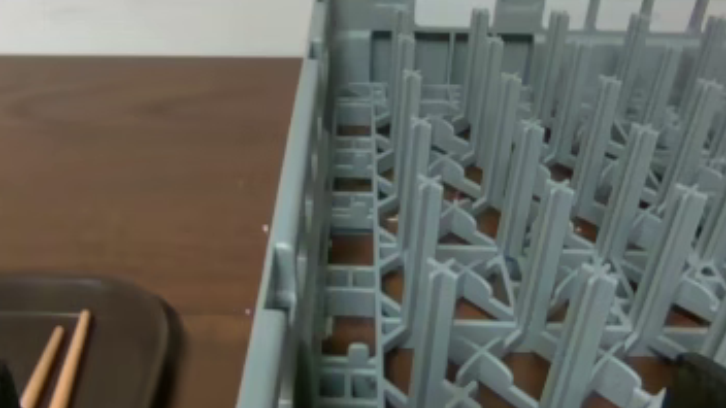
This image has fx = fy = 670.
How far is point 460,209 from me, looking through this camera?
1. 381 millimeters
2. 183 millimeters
1
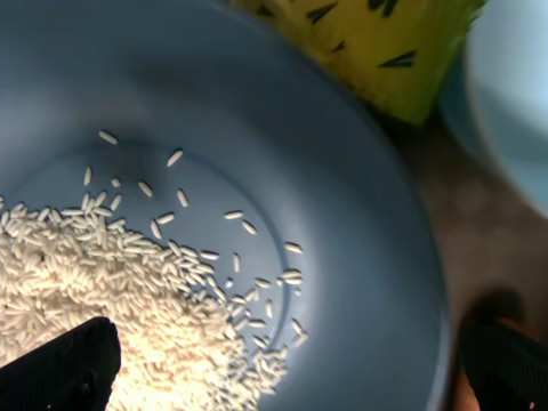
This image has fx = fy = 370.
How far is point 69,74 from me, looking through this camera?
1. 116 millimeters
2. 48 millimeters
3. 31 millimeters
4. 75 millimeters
1
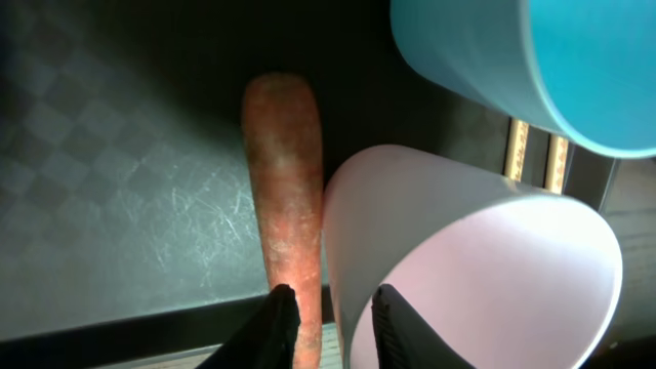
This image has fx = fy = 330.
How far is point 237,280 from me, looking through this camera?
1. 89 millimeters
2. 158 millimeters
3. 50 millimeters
2
